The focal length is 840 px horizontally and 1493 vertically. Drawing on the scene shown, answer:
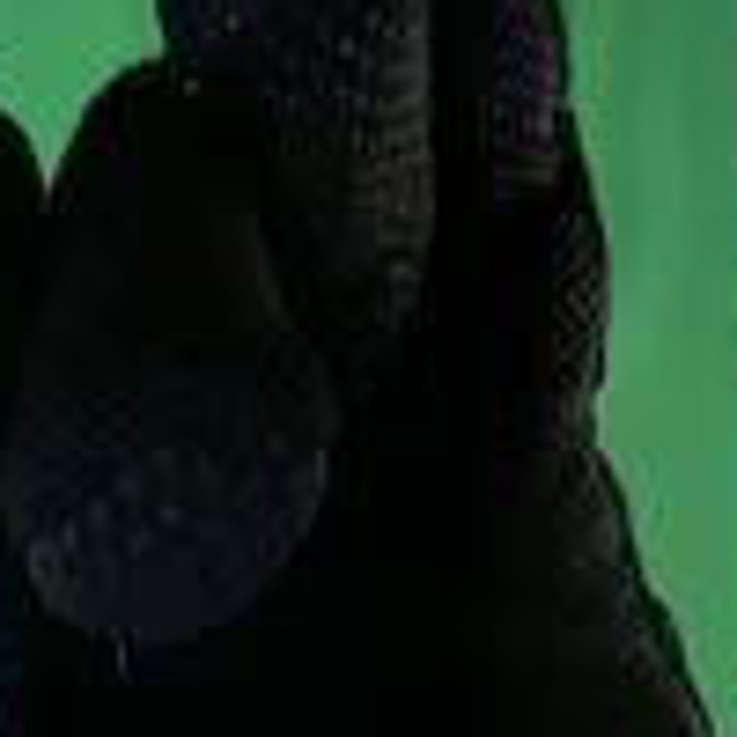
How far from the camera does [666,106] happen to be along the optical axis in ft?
3.151

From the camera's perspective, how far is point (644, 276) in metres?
0.954

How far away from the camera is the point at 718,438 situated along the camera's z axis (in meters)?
1.004

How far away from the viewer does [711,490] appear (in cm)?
99.9

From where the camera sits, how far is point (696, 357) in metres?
0.986

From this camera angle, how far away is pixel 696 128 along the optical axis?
979 millimetres

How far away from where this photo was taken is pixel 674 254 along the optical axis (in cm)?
97.1
